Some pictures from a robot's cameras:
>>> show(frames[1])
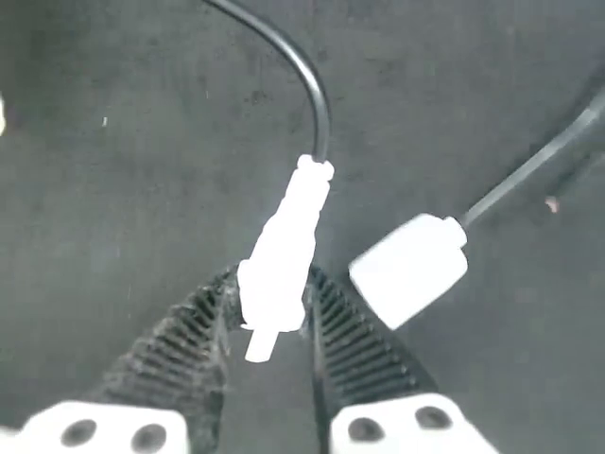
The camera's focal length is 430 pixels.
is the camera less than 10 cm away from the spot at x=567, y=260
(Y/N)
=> N
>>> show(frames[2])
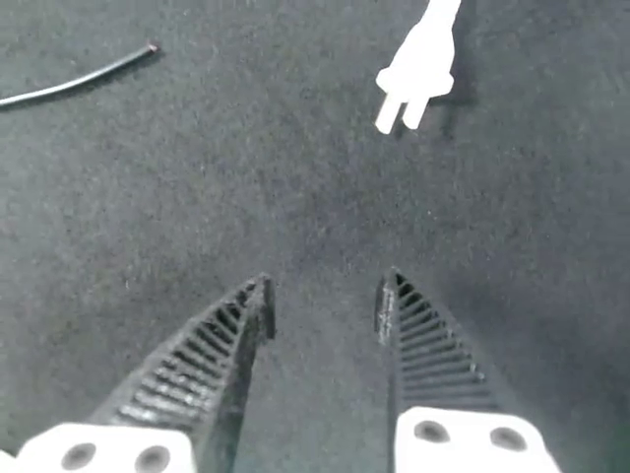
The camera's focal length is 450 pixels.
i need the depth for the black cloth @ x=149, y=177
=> 16.2 cm
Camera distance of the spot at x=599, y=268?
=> 13.9 cm
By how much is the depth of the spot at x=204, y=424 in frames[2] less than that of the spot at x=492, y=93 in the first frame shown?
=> 13.0 cm
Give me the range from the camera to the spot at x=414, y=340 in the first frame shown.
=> 23.3 cm
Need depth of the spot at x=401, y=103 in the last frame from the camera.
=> 14.5 cm
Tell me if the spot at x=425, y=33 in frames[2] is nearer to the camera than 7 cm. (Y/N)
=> N
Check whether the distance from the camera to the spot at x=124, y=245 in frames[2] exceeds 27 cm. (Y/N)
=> N
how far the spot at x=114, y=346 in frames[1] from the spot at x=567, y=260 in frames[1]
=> 24.1 cm
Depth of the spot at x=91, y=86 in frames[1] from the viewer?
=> 18.2 cm
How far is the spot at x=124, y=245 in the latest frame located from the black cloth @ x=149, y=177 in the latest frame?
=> 2.6 cm
